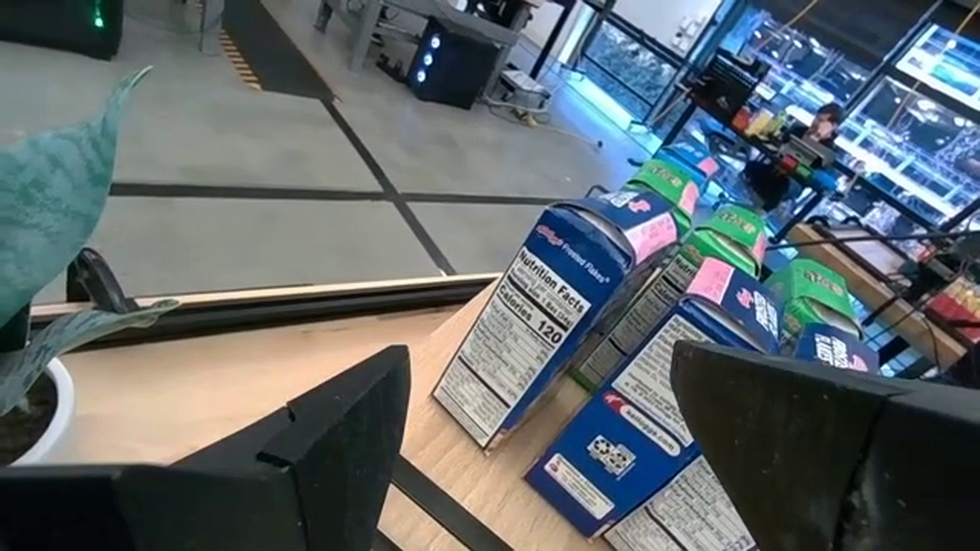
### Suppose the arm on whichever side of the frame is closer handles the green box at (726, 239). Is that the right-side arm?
Yes

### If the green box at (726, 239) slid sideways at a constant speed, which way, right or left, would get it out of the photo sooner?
Right

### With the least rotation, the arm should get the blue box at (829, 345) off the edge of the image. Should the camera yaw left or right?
Left

